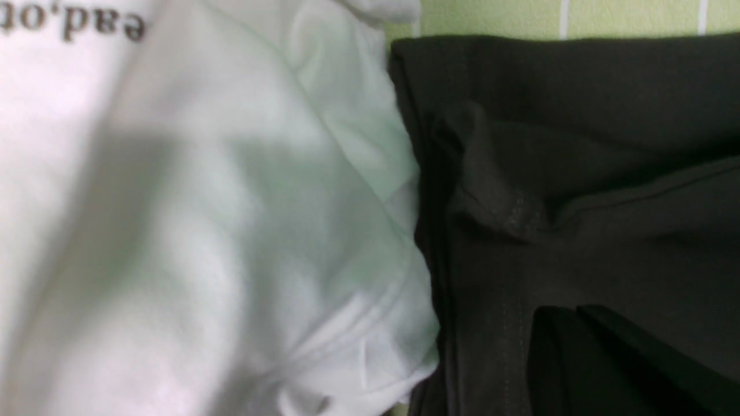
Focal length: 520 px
Of pixel (0, 370) and the black fabric at (607, 231), the one in front from the camera's view is pixel (0, 370).
Going straight from pixel (521, 260) to the black fabric at (607, 231) covers 1.1 inches.
Between pixel (139, 358) and pixel (673, 119), the one closer to the camera is pixel (139, 358).
As far as I can tell, pixel (521, 260) is 6.1 inches from the camera.
The camera is separated from pixel (494, 296) by 6.0 inches.
A string stretched from pixel (673, 119) to pixel (494, 296) would measure 3.0 inches.
